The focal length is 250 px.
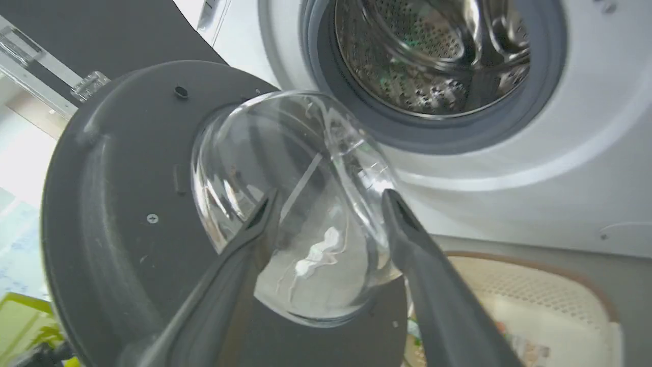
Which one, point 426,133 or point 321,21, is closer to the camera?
point 321,21

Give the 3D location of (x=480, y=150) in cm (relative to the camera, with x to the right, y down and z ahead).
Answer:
(25.9, -5.2, 41.0)

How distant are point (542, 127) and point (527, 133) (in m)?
0.020

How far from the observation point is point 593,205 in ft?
1.199

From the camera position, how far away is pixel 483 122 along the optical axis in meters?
0.371

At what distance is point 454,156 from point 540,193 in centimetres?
14.8

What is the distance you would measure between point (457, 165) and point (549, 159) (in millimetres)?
140

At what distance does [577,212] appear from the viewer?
1.297 feet

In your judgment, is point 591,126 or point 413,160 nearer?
point 591,126

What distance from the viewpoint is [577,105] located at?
0.273 m

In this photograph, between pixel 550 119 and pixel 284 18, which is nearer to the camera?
pixel 550 119

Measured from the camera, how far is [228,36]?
18.13 inches

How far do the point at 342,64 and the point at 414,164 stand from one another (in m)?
0.243

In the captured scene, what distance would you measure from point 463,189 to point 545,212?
0.140 m

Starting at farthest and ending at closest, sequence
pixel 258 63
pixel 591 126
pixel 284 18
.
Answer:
1. pixel 258 63
2. pixel 284 18
3. pixel 591 126

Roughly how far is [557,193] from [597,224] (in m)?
0.101

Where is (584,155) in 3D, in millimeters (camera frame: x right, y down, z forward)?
(336, -34, 306)

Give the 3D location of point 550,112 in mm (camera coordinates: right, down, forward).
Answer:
(281, -86, 298)

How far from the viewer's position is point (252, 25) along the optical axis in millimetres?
410

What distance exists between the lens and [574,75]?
0.252 m

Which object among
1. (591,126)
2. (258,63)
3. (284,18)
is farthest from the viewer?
(258,63)

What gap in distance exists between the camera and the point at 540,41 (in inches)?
9.82

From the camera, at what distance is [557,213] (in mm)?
424
